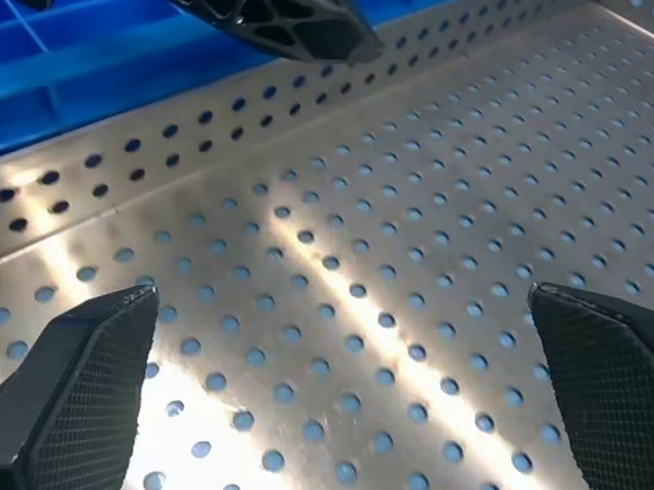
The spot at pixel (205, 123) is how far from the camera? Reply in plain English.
Roughly 0.219 metres from the viewpoint.
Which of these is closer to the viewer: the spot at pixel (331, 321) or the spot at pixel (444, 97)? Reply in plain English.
That's the spot at pixel (331, 321).
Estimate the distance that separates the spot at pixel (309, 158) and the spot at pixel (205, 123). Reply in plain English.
roughly 0.054 metres
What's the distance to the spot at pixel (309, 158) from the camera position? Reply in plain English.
Close to 0.252 metres.
